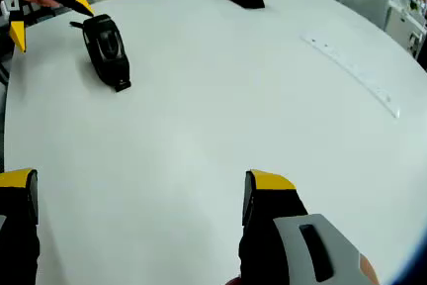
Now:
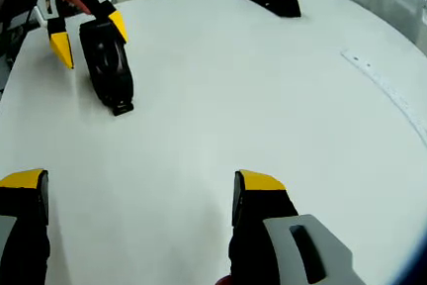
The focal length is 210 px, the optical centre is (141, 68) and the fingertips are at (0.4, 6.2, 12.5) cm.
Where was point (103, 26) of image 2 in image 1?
[104, 21]
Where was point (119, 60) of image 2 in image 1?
[118, 48]
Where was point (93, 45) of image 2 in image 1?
[97, 35]
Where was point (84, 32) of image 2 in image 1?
[89, 26]
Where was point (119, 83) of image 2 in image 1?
[116, 67]
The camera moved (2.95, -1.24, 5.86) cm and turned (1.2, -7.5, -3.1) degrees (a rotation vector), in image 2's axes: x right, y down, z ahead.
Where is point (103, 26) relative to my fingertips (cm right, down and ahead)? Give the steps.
In image 1: (104, 21)
Lens distortion: small
With the camera's turn undone = (104, 21) rotated by (-1.2, 7.5, 3.1) degrees = (134, 25)
Disparity in x = 134 - 103 = 31 px
Pixels from centre = 134 - 141 = -7 px
Depth = (focal length * move right - pixels from centre * move ahead) / disparity = (210 * 2.95 - (-7) * 5.86) / 31 = (619.5 - (-41.02)) / 31 = 660.52 / 31 = 21.3 cm
Right of the camera = (x - centre x) * depth / focal length = (103 - 141) * 21.3 / 210 = -3.9 cm
Down from the camera = (y - centre y) * depth / focal length = (26 - 68) * 21.3 / 210 = -4.3 cm
From the fingertips = (right, down, depth) - fingertips = (-3.9, -4.3, 21.3) - (0.4, 6.2, 12.5) = (-4.3, -10.5, 8.8) cm
Between the fingers? no
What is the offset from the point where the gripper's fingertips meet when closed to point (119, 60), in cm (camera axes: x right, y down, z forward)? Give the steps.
In image 1: (118, 48)
Lens distortion: small
With the camera's turn undone = (118, 48) rotated by (-1.2, 7.5, 3.1) degrees = (147, 52)
Disparity in x = 147 - 119 = 28 px
Pixels from centre = 147 - 141 = 6 px
Depth = (focal length * move right - pixels from centre * move ahead) / disparity = (210 * 2.95 - 6 * 5.86) / 28 = (619.5 - 35.16) / 28 = 584.34 / 28 = 20.9 cm
Right of the camera = (x - centre x) * depth / focal length = (119 - 141) * 20.9 / 210 = -2.2 cm
Down from the camera = (y - centre y) * depth / focal length = (60 - 68) * 20.9 / 210 = -0.8 cm
From the fingertips = (right, down, depth) - fingertips = (-2.2, -0.8, 20.9) - (0.4, 6.2, 12.5) = (-2.6, -7.0, 8.4) cm
Between the fingers? no
